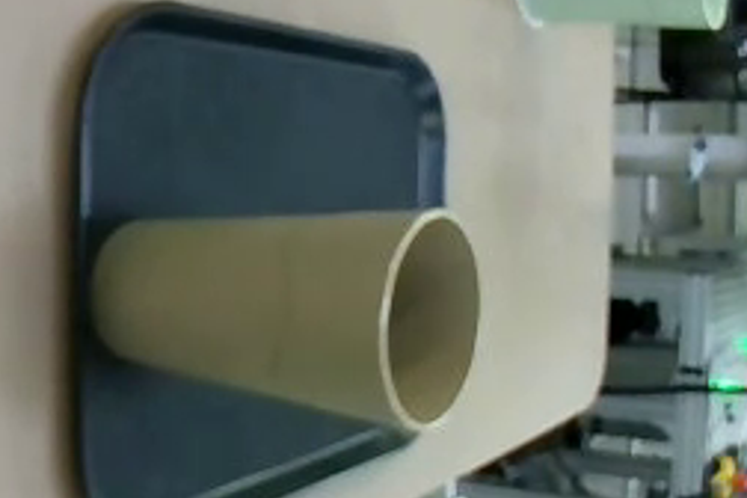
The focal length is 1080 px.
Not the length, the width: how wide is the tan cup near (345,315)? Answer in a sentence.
I'd say 71 millimeters.

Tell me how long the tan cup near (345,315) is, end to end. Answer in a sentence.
I'd say 166 millimeters.

